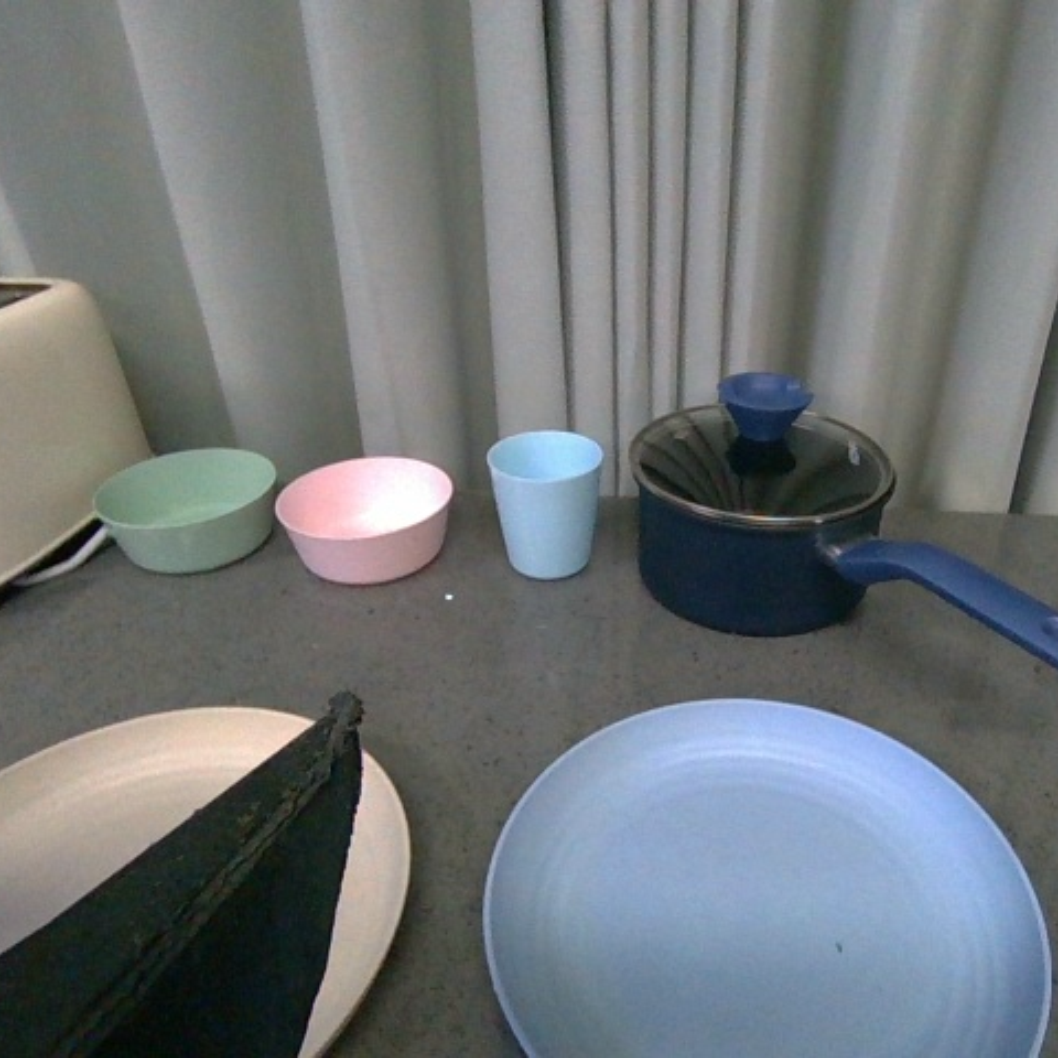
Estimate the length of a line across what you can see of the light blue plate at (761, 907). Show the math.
Actual span ≈ 22.3 cm
Opposite edges: (488, 878), (1028, 878)
Span in pixels = 1028 − 488 = 540 px
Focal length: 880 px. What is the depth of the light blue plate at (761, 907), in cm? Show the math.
Depth = focal length × actual span ÷ span in pixels = 880 × 22.3 ÷ 540 = 36.3 cm
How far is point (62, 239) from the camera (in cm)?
64.0
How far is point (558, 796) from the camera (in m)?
0.40
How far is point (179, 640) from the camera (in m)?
0.54
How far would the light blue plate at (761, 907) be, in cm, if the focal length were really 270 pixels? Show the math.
Depth = focal length × actual span ÷ span in pixels = 270 × 22.3 ÷ 540 = 11.2 cm
